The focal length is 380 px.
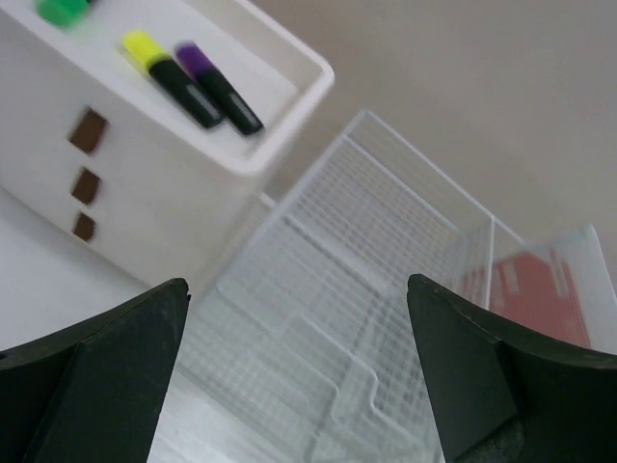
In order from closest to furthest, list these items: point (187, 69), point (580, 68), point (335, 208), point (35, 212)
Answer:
point (187, 69) < point (580, 68) < point (35, 212) < point (335, 208)

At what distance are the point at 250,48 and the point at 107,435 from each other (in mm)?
412

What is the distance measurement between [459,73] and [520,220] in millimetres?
224

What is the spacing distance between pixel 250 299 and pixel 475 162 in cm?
36.0

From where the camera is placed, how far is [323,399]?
0.509 m

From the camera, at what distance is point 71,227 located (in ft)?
1.449

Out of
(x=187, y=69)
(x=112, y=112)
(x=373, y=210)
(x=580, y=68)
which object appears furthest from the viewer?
(x=373, y=210)

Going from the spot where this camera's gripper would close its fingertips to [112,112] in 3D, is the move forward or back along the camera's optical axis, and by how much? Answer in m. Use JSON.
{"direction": "forward", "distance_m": 0.152}

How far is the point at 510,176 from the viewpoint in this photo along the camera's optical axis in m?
0.501

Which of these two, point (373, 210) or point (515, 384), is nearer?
point (515, 384)

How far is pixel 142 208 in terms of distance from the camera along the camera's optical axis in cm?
37.0

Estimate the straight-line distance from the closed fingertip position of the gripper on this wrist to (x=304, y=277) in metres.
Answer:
0.457

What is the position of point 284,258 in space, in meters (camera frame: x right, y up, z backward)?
(-0.040, -0.037, -0.605)

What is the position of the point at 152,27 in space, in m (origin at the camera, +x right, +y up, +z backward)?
(-0.150, 0.197, -0.360)

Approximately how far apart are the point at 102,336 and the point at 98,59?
30.0 cm

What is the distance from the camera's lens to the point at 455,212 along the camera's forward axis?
51.3 cm

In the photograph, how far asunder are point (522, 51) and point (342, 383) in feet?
1.527

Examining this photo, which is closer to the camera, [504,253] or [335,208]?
[504,253]

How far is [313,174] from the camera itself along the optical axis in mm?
441

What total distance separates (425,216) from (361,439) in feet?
1.018

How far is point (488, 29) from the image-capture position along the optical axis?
0.412 meters

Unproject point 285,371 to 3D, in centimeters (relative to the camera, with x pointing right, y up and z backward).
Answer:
(-3.3, -18.2, -50.5)

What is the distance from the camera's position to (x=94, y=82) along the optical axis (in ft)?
0.942

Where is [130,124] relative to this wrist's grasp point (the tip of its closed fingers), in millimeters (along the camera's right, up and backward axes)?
(-139, 107, -154)

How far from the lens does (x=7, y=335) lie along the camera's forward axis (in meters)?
0.381

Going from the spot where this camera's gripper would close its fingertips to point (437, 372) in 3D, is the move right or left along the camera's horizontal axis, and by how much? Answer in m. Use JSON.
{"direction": "right", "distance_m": 0.044}

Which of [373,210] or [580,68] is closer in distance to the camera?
[580,68]
